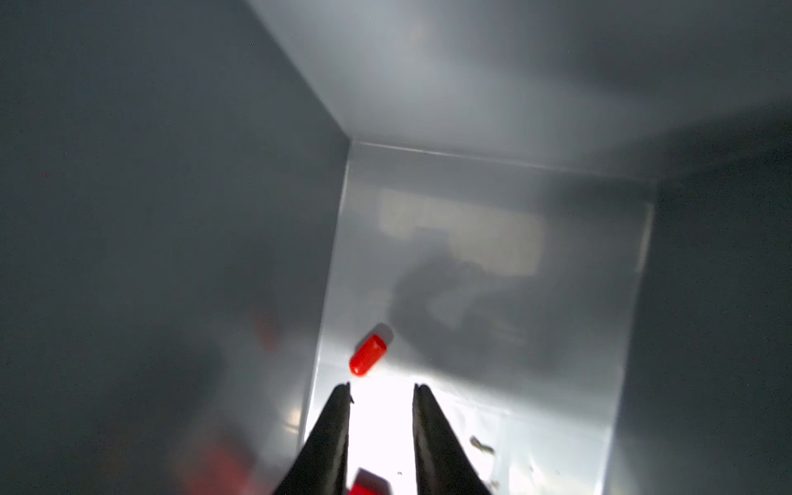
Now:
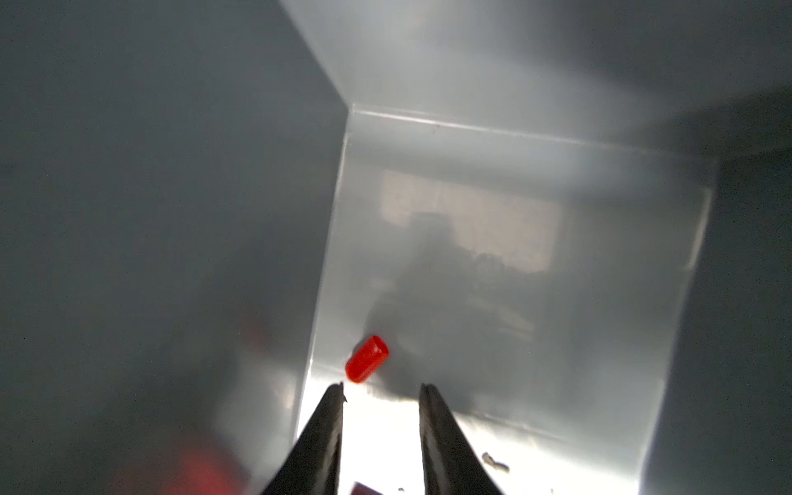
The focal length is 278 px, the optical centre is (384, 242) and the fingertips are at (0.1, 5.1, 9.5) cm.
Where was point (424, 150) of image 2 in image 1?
[415, 174]
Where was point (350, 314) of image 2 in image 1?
[354, 317]
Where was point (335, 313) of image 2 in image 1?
[341, 316]
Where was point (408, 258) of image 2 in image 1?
[402, 266]
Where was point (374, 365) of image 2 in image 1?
[374, 359]
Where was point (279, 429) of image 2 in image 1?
[289, 420]
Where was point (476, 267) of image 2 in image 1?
[460, 273]
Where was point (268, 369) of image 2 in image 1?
[276, 365]
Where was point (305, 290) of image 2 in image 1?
[315, 296]
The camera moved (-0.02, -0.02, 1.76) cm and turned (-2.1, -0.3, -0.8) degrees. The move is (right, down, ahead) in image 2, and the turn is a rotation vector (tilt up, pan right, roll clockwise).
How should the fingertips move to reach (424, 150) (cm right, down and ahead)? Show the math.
Same point in image 1: (415, 174)
Lens distortion: small, but non-square pixels can throw off triangulation
Depth ≈ 10.9 cm
Right of the camera ≈ 1.6 cm
Down from the camera ≈ -3.4 cm
From the fingertips = (right, down, depth) - fingertips = (1.6, -3.4, 10.9) - (0.1, 5.1, 9.5) = (1.5, -8.5, 1.4) cm
Is that point where the fingertips would close? no
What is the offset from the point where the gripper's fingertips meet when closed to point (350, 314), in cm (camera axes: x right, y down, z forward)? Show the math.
Same point in image 1: (354, 317)
Lens distortion: small
With the camera's turn undone = (354, 317) rotated by (2.1, 0.3, 0.8) degrees = (355, 306)
Shift in y = 306 - 314 = -8 px, too small to triangulate
Depth ≈ 11.5 cm
Right of the camera ≈ -1.4 cm
Down from the camera ≈ 2.8 cm
From the fingertips = (right, down, depth) - fingertips = (-1.4, 2.8, 11.5) - (0.1, 5.1, 9.5) = (-1.5, -2.3, 2.0) cm
Is that point where the fingertips would close? no
